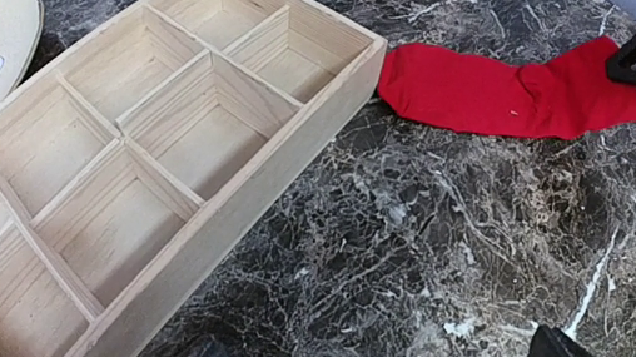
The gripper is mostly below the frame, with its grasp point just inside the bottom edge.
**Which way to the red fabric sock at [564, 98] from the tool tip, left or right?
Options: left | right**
right

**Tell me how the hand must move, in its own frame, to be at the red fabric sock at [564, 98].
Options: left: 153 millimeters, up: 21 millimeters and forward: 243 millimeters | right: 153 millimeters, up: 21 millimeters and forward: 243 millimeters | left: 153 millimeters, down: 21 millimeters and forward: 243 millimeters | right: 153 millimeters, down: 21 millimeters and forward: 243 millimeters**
right: 153 millimeters, down: 21 millimeters and forward: 243 millimeters

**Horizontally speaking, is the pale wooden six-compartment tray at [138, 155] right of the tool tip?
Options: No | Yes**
No

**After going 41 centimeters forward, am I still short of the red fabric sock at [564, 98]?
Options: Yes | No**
No

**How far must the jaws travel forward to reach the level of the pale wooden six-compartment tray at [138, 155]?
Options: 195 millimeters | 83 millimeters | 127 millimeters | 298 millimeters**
127 millimeters

